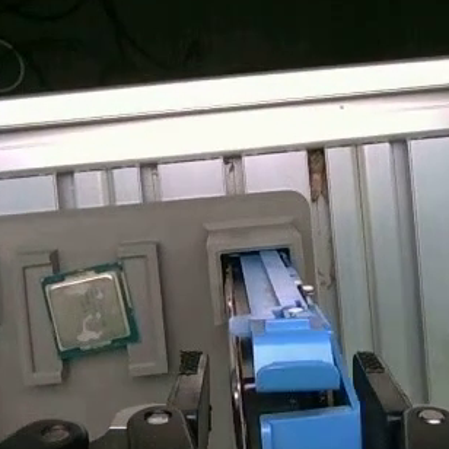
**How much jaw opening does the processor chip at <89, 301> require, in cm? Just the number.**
3.5

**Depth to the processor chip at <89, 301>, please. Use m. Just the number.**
0.253

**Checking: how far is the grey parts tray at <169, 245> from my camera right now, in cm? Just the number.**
26.5

